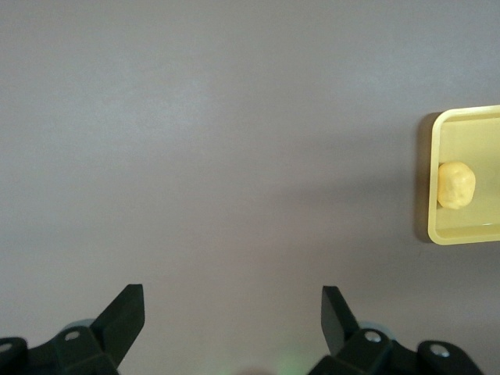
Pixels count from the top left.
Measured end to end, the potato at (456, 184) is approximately 88mm.
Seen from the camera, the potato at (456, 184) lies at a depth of 552mm.
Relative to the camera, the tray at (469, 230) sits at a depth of 597mm.
